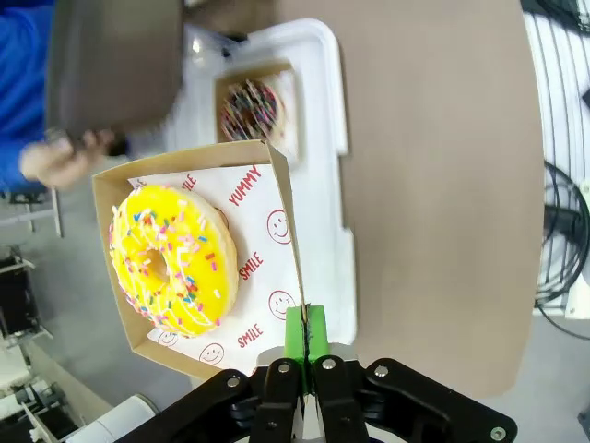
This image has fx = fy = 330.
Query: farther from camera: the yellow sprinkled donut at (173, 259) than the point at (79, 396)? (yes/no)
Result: No
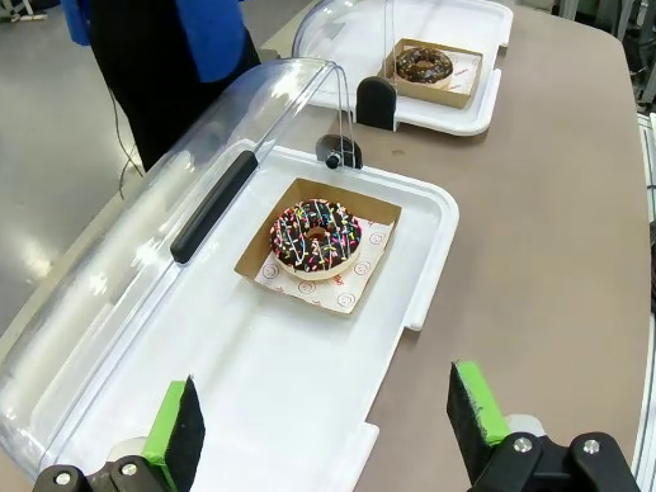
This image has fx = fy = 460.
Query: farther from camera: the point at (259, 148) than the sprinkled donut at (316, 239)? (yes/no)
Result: No
